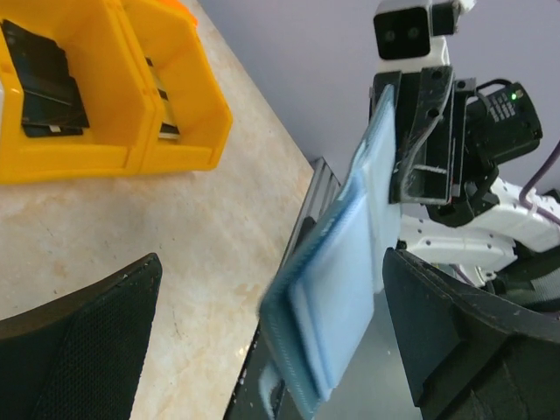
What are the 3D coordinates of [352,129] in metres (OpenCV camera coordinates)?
(0.146, -0.162, 0.769)

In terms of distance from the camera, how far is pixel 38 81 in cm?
32.8

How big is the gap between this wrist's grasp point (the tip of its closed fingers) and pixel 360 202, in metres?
0.043

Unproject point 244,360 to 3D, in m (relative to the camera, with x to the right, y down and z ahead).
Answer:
(-0.039, 0.167, 0.417)

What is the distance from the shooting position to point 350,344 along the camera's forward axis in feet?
0.630

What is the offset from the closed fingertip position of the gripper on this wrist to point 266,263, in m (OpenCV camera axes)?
(-0.018, 0.055, 0.370)

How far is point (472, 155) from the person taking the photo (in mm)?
359

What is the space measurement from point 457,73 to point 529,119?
1.265 feet

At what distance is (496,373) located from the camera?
2.93 inches

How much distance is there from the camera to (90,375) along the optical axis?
0.089 m

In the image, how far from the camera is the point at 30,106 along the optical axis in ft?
1.032

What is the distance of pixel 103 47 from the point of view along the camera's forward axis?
0.339 meters

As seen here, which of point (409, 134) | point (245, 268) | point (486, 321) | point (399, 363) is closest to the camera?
point (486, 321)

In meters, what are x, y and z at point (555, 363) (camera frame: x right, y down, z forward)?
(0.043, 0.024, 0.059)

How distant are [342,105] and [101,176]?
534 millimetres

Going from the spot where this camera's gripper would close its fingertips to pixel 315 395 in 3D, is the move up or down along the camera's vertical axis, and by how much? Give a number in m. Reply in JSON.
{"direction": "down", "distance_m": 0.066}

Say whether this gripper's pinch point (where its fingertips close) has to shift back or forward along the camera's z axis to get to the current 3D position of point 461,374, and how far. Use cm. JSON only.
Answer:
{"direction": "back", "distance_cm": 6.1}

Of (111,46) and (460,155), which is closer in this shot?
(460,155)

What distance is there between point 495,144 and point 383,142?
19.8 centimetres

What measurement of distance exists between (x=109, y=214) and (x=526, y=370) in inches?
13.72

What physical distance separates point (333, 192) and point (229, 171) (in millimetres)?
331

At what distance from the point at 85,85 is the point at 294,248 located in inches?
14.35

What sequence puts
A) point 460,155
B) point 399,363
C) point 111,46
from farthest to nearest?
point 399,363, point 111,46, point 460,155

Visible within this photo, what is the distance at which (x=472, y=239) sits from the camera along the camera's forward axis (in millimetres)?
516

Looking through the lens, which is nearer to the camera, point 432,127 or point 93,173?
point 432,127

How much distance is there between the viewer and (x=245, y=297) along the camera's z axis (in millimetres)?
459

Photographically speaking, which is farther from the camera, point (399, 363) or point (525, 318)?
point (399, 363)
